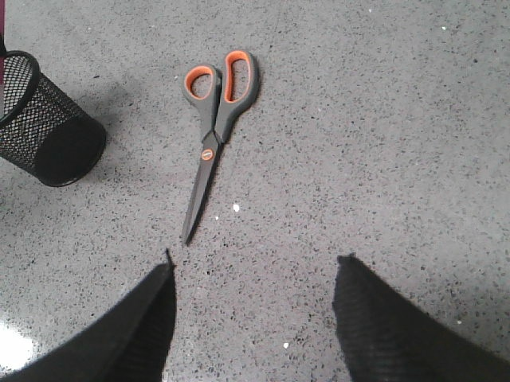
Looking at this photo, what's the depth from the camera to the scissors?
35.7 cm.

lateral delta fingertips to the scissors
Left: 3.3 cm.

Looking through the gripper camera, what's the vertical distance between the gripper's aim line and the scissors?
Up: 1.0 cm.

